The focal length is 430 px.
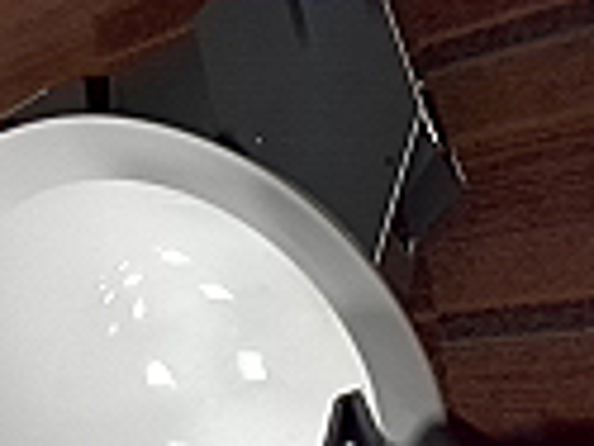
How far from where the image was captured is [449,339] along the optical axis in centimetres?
66.9

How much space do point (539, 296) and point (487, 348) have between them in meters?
0.112

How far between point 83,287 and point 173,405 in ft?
0.185

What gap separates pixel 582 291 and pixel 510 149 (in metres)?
0.233

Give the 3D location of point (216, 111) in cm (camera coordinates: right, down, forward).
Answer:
(-8.8, -12.2, 47.4)

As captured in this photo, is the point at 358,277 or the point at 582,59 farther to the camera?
the point at 582,59

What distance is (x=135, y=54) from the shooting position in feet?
2.942

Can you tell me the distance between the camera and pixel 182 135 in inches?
5.69

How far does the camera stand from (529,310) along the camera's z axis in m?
0.628

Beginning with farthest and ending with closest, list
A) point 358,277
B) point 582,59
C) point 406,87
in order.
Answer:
point 582,59
point 406,87
point 358,277

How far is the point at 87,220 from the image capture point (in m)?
0.162

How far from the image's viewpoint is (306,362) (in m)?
0.159

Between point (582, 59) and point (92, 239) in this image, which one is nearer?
point (92, 239)

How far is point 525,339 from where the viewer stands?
0.630 m

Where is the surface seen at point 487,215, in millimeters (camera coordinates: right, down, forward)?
(294, -11, 650)

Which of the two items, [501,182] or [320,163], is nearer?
[320,163]

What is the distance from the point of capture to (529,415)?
2.065 feet

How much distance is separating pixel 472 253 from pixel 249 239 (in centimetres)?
58.0

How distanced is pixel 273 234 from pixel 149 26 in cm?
87.8

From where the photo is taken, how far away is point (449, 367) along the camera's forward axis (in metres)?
0.668

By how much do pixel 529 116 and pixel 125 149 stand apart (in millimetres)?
646

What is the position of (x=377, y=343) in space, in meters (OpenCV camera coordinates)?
(0.028, 0.042, 0.147)

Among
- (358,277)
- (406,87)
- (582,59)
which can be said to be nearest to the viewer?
(358,277)
